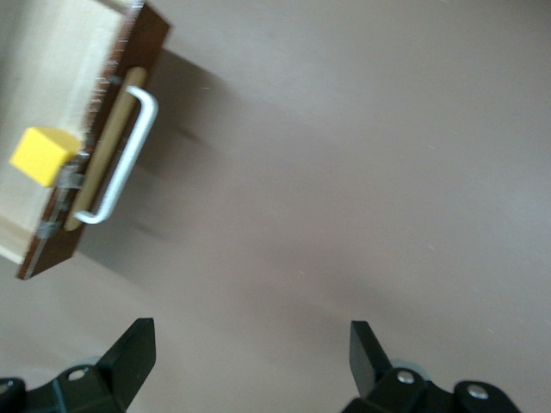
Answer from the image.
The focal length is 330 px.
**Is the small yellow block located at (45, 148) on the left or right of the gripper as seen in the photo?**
left

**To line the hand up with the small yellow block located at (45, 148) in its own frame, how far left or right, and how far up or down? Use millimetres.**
left: 240 millimetres and up: 101 millimetres

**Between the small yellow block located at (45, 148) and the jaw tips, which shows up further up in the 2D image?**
the small yellow block located at (45, 148)

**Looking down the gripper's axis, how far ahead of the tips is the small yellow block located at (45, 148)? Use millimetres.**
approx. 210 millimetres

